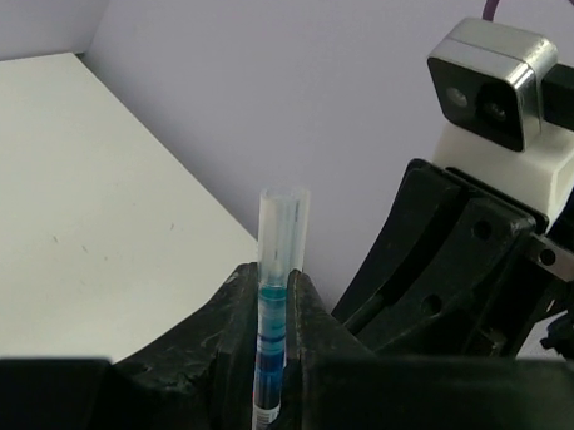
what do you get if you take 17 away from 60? it's 43
Tell me how far it is between point x=166, y=65 and the pen at pixel x=277, y=235. [centimeters] 78.2 cm.
Depth of the pen at pixel x=277, y=235 from the viewer? [centimeters] 14.0 cm.
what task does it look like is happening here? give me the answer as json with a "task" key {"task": "holding a slim clear and blue pen-like object in the gripper"}
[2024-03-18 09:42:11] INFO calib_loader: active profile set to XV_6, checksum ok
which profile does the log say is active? the active profile is XV_6.
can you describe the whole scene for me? a black gripper at the bottom is holding a slim upright object that's clear at the top and blue lower down. behind it there's a plain white surface and a greyish wall. on the right is some black machinery with a small silver and black camera-like device on top.
Say the depth of point x=122, y=89. [centimeters] 90.4 cm.
In this image, which is closer: point x=243, y=238 or point x=453, y=385? Point x=453, y=385.
